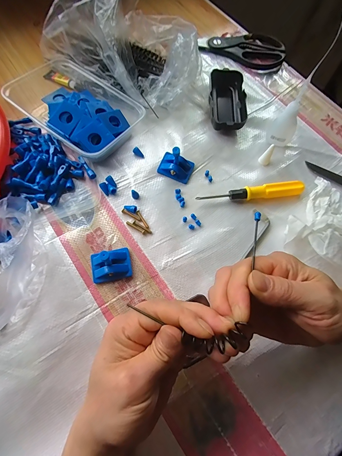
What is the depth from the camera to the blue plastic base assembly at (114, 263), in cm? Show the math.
Opposite edges: (91, 268), (131, 263)
Actual size across the line of sight ~ 4.6 cm
Apparent size = sqrt((131 - 91)**2 + (268 - 263)**2) = 40 px
Focal length ~ 250 px
Depth = focal length * actual size / apparent size = 250 * 4.6 / 40 = 28.8 cm
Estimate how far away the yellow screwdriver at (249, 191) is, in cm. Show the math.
Opposite edges: (195, 199), (304, 187)
Actual size across the line of sight ~ 14.4 cm
Apparent size = sqrt((304 - 195)**2 + (199 - 187)**2) = 110 px
Depth = focal length * actual size / apparent size = 250 * 14.4 / 110 = 32.7 cm
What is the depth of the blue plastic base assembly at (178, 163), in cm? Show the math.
Opposite edges: (162, 157), (192, 172)
Actual size across the line of sight ~ 4.5 cm
Apparent size = sqrt((192 - 162)**2 + (172 - 157)**2) = 34 px
Depth = focal length * actual size / apparent size = 250 * 4.5 / 34 = 33.1 cm
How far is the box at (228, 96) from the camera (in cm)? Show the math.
Opposite edges: (225, 69), (229, 131)
Actual size across the line of sight ~ 9.4 cm
Apparent size = sqrt((229 - 225)**2 + (131 - 69)**2) = 62 px
Depth = focal length * actual size / apparent size = 250 * 9.4 / 62 = 37.9 cm
